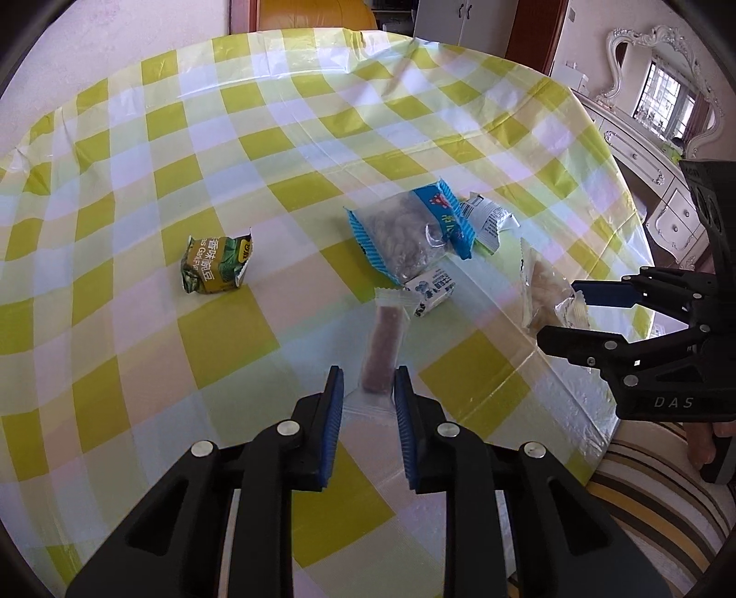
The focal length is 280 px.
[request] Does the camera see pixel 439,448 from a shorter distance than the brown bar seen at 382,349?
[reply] Yes
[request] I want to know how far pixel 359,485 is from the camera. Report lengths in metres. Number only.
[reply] 0.120
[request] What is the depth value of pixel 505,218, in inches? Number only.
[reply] 8.6
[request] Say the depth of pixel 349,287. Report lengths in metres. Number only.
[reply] 0.187
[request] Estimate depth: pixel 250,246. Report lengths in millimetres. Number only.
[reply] 178
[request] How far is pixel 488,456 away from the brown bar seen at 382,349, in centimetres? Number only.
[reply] 7.8
